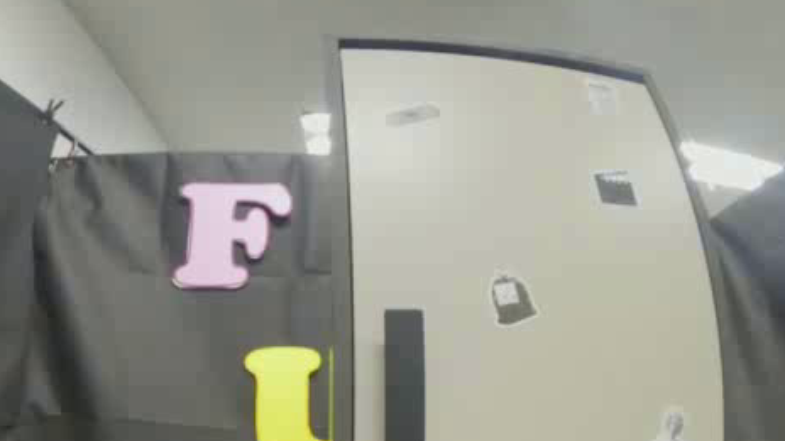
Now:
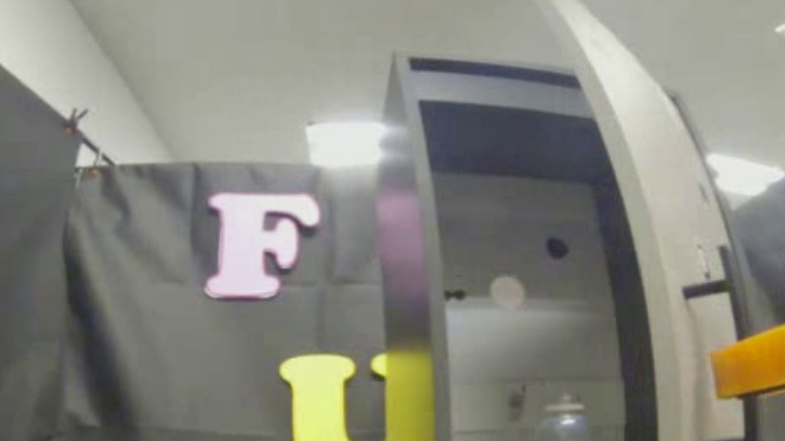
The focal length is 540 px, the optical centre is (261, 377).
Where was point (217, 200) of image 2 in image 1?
[188, 189]
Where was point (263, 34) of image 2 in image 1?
[254, 24]
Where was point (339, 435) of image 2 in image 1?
[302, 429]
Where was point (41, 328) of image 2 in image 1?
[8, 319]
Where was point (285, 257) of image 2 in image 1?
[254, 247]
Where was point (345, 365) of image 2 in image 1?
[312, 358]
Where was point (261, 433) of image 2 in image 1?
[223, 426]
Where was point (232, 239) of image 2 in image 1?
[202, 228]
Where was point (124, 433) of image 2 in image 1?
[85, 423]
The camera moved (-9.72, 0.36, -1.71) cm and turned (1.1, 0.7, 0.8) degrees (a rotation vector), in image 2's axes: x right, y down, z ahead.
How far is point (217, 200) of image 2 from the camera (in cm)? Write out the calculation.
Match in image 1: (188, 189)
Lens distortion: too large to triangulate
Estimated depth ≈ 138.1 cm
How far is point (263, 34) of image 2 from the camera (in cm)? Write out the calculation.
Match in image 1: (254, 24)
Lens distortion: too large to triangulate
Estimated depth ≈ 222.2 cm
